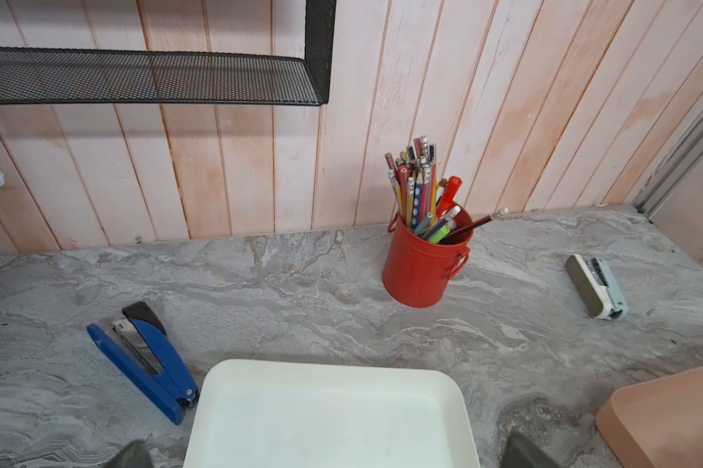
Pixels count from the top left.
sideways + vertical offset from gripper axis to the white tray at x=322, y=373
0.4 cm to the left, 20.0 cm down
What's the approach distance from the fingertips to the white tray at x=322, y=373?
around 22.6 cm
